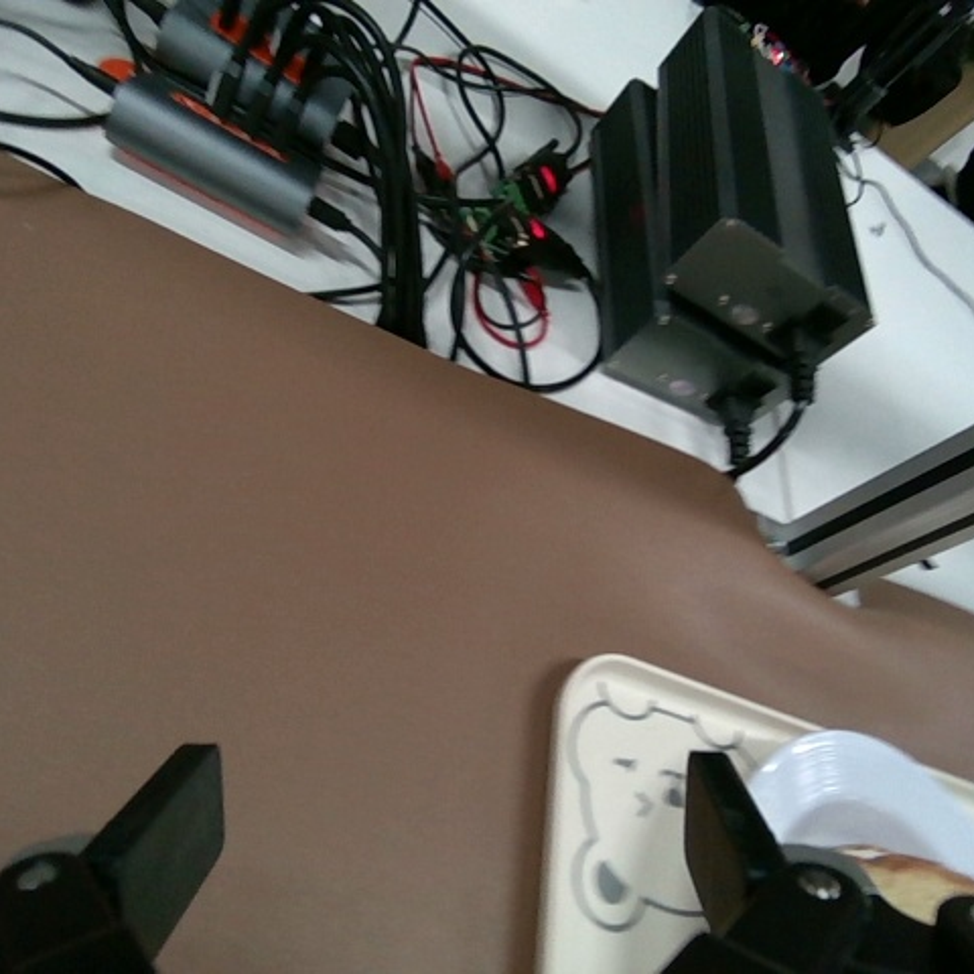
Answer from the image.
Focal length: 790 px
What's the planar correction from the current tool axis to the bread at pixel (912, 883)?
17.2 cm to the right and 10.5 cm down
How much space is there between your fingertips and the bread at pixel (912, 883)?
24.5 cm
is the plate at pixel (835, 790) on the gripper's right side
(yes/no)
Yes
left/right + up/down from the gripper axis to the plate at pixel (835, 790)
16.8 cm to the right and 9.7 cm down
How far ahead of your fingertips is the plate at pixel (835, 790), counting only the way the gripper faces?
20.3 cm
